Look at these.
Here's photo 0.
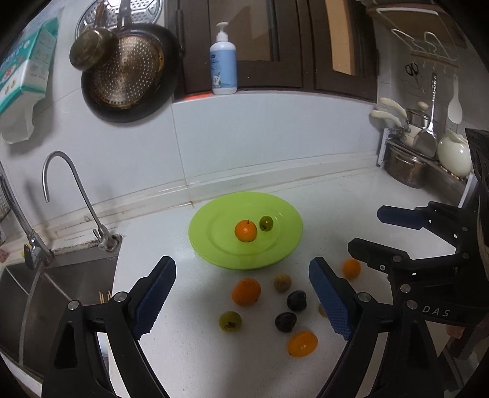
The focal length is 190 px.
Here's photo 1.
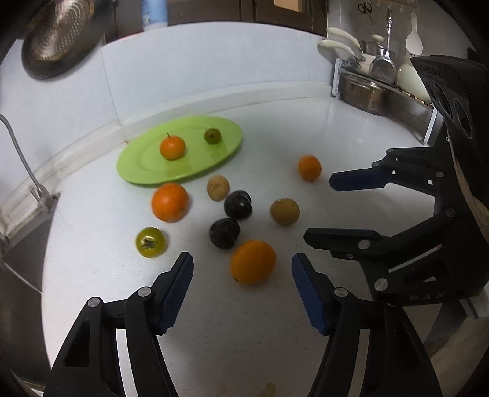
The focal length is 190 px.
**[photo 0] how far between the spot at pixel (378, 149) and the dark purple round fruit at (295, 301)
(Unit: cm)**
71.4 cm

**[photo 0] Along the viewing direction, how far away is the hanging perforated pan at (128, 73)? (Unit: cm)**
23.4 cm

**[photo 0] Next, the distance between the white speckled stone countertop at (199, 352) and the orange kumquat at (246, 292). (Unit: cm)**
10.6 cm

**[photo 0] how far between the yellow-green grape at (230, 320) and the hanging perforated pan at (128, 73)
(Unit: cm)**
43.4 cm

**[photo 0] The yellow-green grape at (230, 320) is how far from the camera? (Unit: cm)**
20.1 cm

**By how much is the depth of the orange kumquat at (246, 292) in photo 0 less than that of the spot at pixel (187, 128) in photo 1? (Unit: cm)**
12.0 cm

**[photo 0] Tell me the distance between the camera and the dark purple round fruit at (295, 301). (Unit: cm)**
21.8 cm

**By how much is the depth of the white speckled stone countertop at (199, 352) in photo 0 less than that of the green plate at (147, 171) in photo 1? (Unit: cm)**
6.3 cm

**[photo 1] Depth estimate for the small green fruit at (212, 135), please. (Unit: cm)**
28.1 cm

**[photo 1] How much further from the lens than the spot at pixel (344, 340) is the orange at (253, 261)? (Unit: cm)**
8.8 cm

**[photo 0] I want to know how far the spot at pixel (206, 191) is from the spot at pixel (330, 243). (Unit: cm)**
31.1 cm

